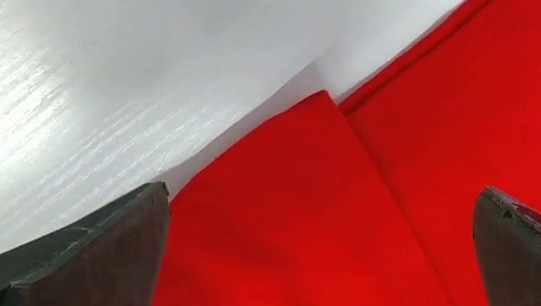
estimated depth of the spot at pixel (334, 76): 7.8 in
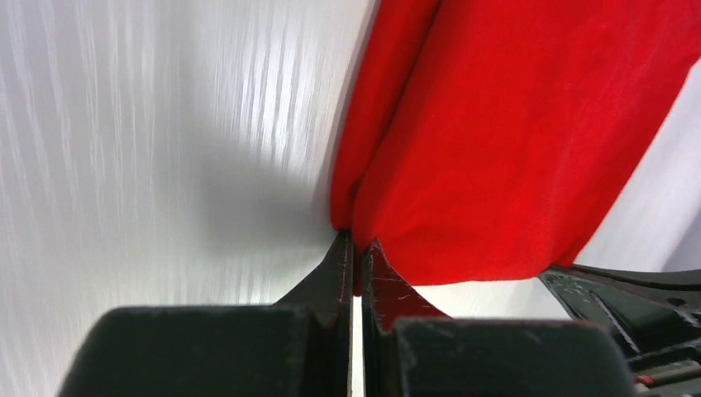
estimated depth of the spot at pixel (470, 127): 5.5 in
